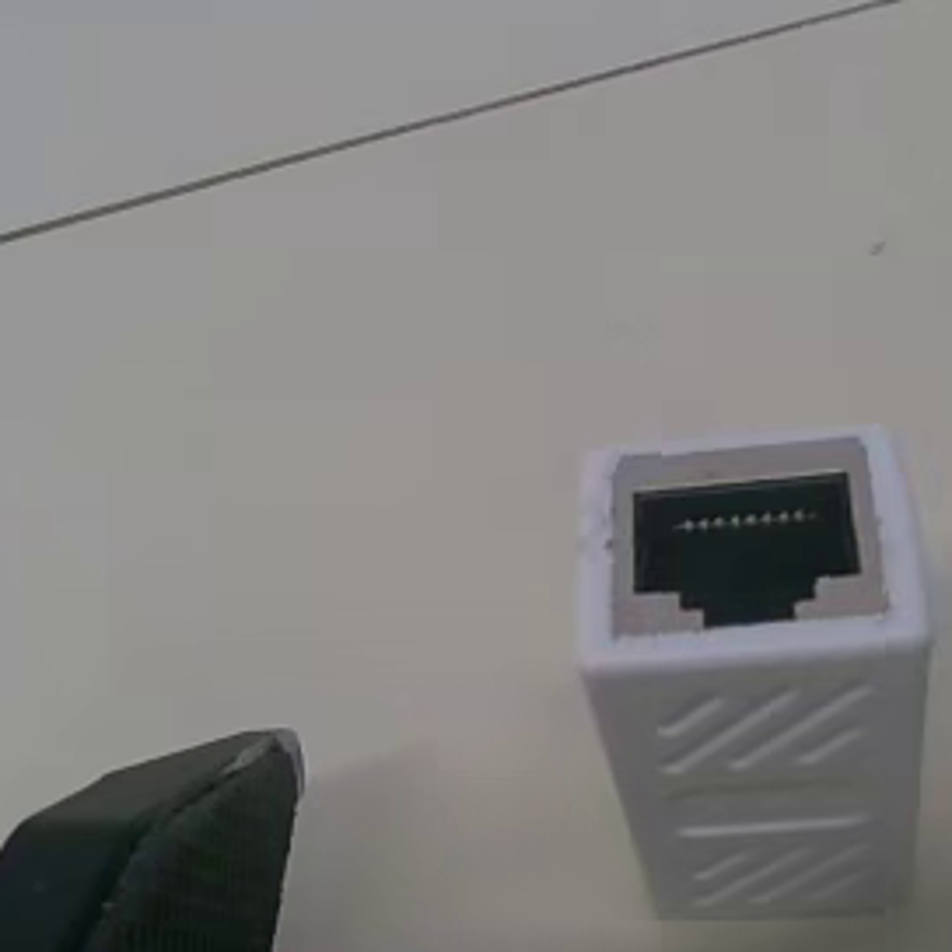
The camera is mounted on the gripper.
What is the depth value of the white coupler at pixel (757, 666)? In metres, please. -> I'd say 0.084 metres.
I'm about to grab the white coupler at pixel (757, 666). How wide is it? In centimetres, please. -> About 2.1 centimetres.
